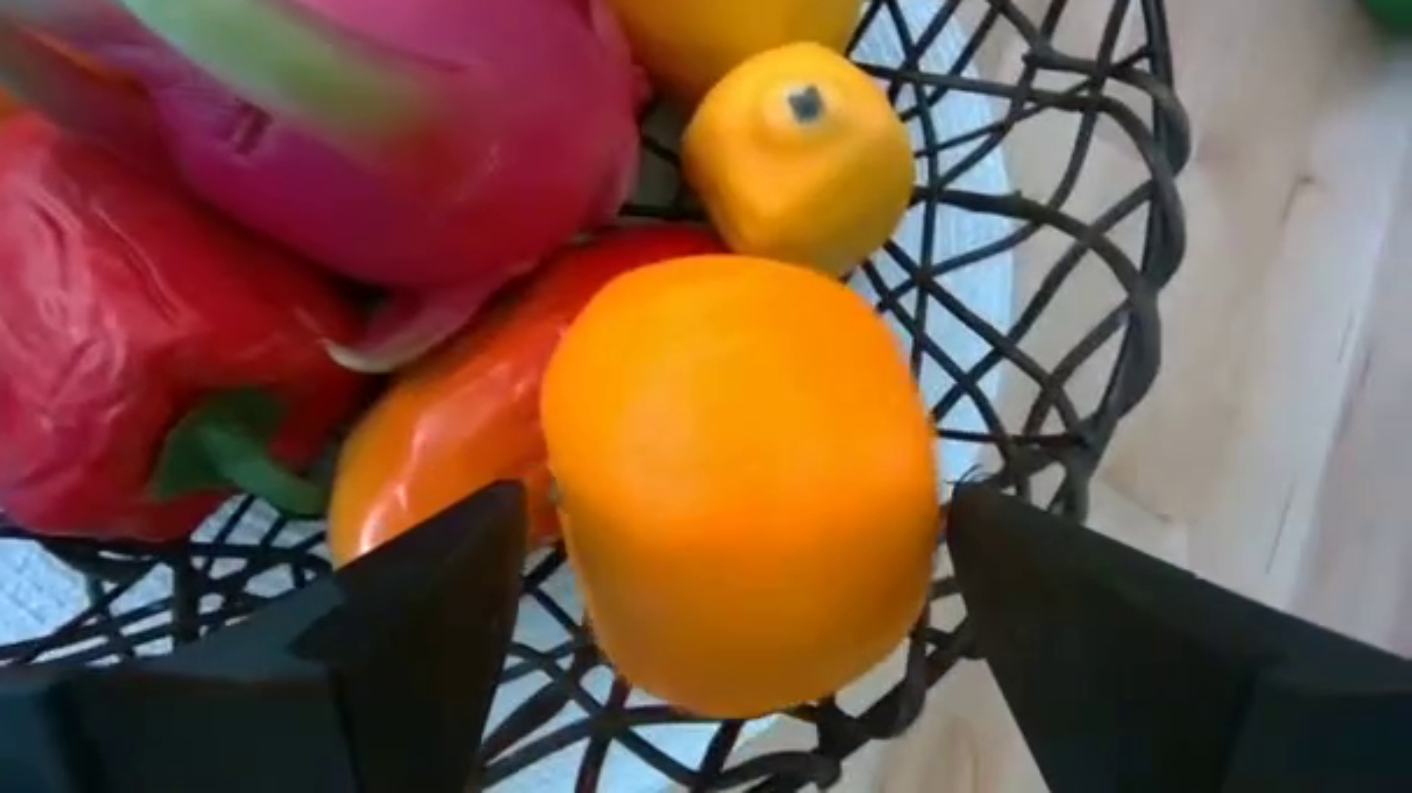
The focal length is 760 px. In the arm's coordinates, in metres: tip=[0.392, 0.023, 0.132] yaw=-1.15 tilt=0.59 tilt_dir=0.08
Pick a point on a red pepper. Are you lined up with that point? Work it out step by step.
Red pepper: at (84, 354)
Going straight down, the gripper lands at: (744, 512)
Offset right in the image ≈ -0.108 m
Offset up in the image ≈ 0.029 m
Image right, in the arm's axes = (cos(yaw), sin(yaw)) = (cos(-1.15), sin(-1.15)) = (0.408, -0.913)
Image up, in the arm's axes = (-sin(yaw), cos(yaw)) = (0.913, 0.408)
Move = offset right × image right + offset up × image up = -0.108 × (0.408, -0.913) + 0.029 × (0.913, 0.408) = (-0.018, 0.110) m
Goal = tip + move = (0.392, 0.023) + (-0.018, 0.110) = (0.374, 0.133) m
Distance to move = √((-0.018)² + 0.110²) = 0.111 m
Lined up (within 0.02 m)? 0.111 ≥ 0.02, so no
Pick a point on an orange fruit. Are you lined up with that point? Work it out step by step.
Orange fruit: at (736, 480)
Going straight down, the gripper lands at: (744, 512)
Offset right in the image ≈ -0.003 m
Offset up in the image ≈ 0.005 m
Image right, in the arm's axes = (cos(yaw), sin(yaw)) = (cos(-1.15), sin(-1.15)) = (0.408, -0.913)
Image up, in the arm's axes = (-sin(yaw), cos(yaw)) = (0.913, 0.408)
Move = offset right × image right + offset up × image up = -0.003 × (0.408, -0.913) + 0.005 × (0.913, 0.408) = (0.003, 0.005) m
Goal = tip + move = (0.392, 0.023) + (0.003, 0.005) = (0.395, 0.028) m
Distance to move = √(0.003² + 0.005²) = 0.006 m
Lined up (within 0.02 m)? 0.006 < 0.02, so yes
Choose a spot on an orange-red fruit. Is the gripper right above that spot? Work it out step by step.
Orange-red fruit: at (426, 480)
Going straight down, the gripper lands at: (744, 512)
Offset right in the image ≈ -0.051 m
Offset up in the image ≈ 0.009 m
Image right, in the arm's axes = (cos(yaw), sin(yaw)) = (cos(-1.15), sin(-1.15)) = (0.408, -0.913)
Image up, in the arm's axes = (-sin(yaw), cos(yaw)) = (0.913, 0.408)
Move = offset right × image right + offset up × image up = -0.051 × (0.408, -0.913) + 0.009 × (0.913, 0.408) = (-0.013, 0.050) m
Goal = tip + move = (0.392, 0.023) + (-0.013, 0.050) = (0.379, 0.073) m
Distance to move = √((-0.013)² + 0.050²) = 0.052 m
Lined up (within 0.02 m)? 0.052 ≥ 0.02, so no
